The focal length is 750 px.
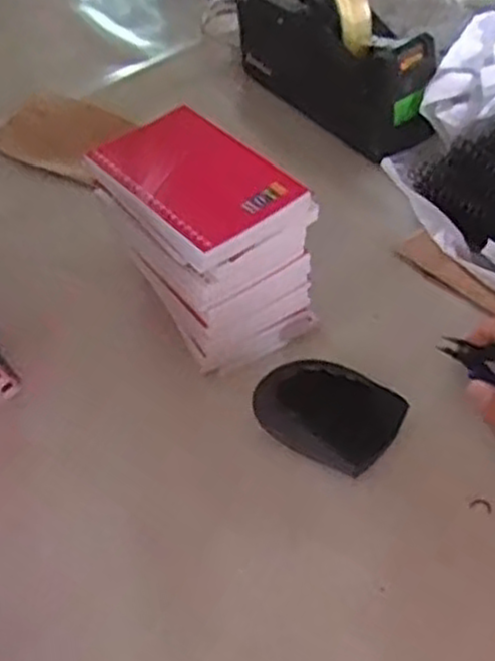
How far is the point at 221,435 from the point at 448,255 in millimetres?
214

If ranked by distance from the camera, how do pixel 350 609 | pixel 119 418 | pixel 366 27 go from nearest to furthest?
pixel 350 609 → pixel 119 418 → pixel 366 27

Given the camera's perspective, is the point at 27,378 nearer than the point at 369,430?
No

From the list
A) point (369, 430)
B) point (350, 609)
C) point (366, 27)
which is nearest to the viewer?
point (350, 609)

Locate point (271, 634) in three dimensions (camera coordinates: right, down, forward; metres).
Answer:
(0.013, 0.164, 0.397)

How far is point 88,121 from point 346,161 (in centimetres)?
23.4

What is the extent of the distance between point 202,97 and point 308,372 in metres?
0.367

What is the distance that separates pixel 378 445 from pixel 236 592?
11.7cm

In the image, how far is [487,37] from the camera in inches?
23.10

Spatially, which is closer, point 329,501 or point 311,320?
point 329,501

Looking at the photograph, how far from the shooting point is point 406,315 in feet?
1.737

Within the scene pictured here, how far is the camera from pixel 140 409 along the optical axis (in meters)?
0.508

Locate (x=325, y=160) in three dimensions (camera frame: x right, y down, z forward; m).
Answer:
(0.067, -0.145, 0.650)

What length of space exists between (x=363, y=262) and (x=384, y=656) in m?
0.287

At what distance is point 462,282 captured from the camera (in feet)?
1.747

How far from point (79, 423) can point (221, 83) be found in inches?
15.07

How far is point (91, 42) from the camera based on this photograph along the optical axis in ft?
2.618

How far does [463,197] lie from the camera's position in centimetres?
54.6

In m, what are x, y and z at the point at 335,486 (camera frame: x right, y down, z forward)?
(0.052, 0.092, 0.437)

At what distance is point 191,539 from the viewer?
44.3 centimetres

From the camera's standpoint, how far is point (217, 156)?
488 mm

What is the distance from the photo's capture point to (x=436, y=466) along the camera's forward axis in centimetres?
44.0

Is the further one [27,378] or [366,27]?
[366,27]
